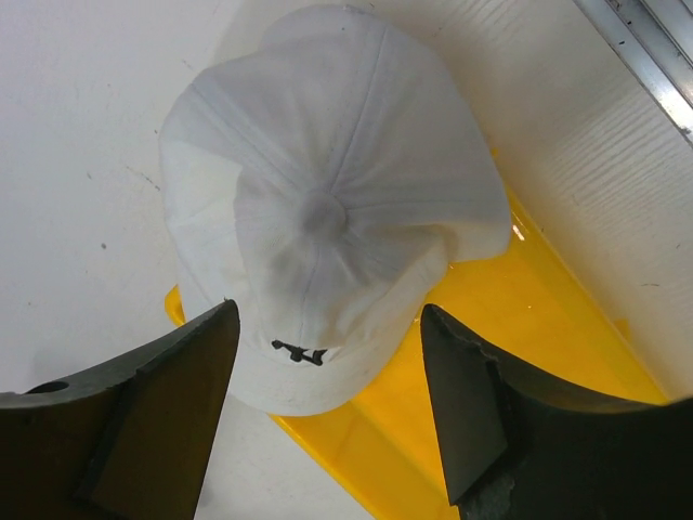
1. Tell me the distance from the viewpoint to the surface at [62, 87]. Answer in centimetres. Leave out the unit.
32
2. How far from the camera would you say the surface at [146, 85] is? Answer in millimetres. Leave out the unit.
294
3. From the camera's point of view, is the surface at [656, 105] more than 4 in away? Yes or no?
Yes
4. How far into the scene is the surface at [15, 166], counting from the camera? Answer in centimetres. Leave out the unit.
39
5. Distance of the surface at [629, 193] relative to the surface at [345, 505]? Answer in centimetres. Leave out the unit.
44
